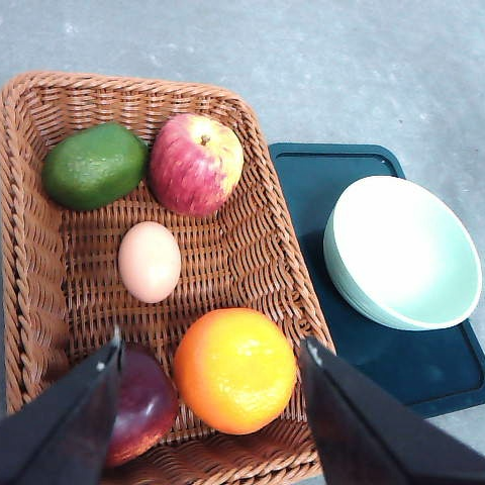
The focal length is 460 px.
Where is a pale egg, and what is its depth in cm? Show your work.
Position in the image: (148, 255)
Endpoints: (149, 221), (149, 302)
Size in the image = 302 - 221 = 81 px
Physical size ≈ 5.8 cm
Distance = focal length * physical size / size in the image = 460 * 5.8 / 81 = 32.9 cm
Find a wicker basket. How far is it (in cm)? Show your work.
Position in the image: (65, 295)
Endpoints: (108, 77), (168, 371)
Size in the image = sqrt((168 - 108)^2 + (371 - 77)^2) = 300 px
Physical size ≈ 22.6 cm
Distance = focal length * physical size / size in the image = 460 * 22.6 / 300 = 34.7 cm
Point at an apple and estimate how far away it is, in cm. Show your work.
Position in the image: (197, 154)
Endpoints: (179, 212), (210, 119)
Size in the image = sqrt((210 - 179)^2 + (212 - 119)^2) = 98 px
Physical size ≈ 7.5 cm
Distance = focal length * physical size / size in the image = 460 * 7.5 / 98 = 35.2 cm
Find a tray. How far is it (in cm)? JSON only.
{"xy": [435, 371], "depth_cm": 40.3}
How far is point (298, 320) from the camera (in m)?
0.323
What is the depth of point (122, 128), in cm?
34.0
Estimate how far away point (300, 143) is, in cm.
47.2
